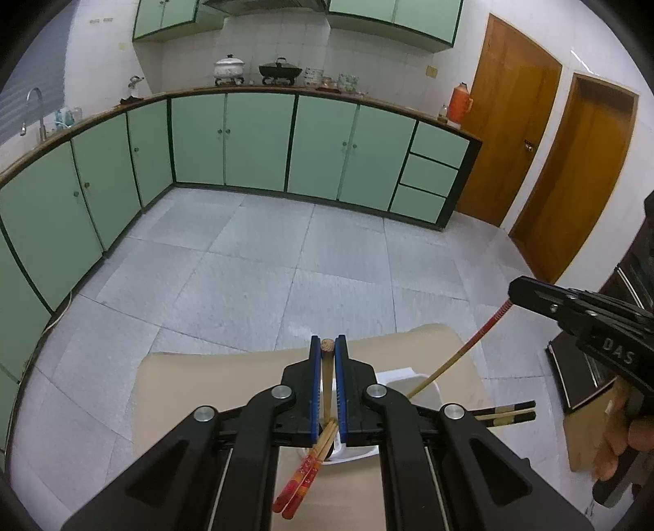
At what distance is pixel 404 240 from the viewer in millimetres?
1585

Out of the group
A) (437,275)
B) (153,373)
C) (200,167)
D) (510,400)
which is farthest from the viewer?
(200,167)

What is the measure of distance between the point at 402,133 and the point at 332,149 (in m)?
0.445

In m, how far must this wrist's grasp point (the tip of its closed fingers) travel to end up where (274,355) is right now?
0.254

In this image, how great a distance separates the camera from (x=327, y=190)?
163.7cm

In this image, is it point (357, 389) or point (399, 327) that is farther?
point (399, 327)

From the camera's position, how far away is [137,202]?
4.090ft

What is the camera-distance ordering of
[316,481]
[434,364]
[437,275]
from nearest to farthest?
1. [316,481]
2. [434,364]
3. [437,275]

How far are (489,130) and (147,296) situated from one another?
8.724 ft

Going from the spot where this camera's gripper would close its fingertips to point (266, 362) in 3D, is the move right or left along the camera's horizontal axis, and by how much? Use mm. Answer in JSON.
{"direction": "left", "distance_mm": 89}

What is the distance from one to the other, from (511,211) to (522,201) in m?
0.184

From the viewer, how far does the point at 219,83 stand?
4.156 ft

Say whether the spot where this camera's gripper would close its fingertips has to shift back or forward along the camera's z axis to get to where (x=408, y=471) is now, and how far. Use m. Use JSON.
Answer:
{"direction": "back", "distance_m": 0.084}

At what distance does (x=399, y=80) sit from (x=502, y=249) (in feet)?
5.463

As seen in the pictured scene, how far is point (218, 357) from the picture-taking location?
0.337 meters

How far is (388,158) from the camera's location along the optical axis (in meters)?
1.423

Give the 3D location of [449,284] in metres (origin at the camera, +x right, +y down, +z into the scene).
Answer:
(0.721, 0.039, 1.352)

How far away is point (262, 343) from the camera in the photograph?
921 mm

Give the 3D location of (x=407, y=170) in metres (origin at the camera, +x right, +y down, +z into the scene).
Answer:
(0.521, -0.700, 1.459)

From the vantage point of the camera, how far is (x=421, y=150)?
1.348 m

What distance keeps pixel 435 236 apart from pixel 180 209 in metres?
1.821

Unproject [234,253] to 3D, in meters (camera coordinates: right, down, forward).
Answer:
(-0.479, -0.127, 1.245)

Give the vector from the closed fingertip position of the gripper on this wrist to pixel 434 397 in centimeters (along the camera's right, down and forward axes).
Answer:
(11.5, 9.2, 9.9)

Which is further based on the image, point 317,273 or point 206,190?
point 206,190

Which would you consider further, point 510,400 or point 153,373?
point 510,400

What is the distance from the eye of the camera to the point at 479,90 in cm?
130.0

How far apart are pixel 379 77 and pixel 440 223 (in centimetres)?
123.3
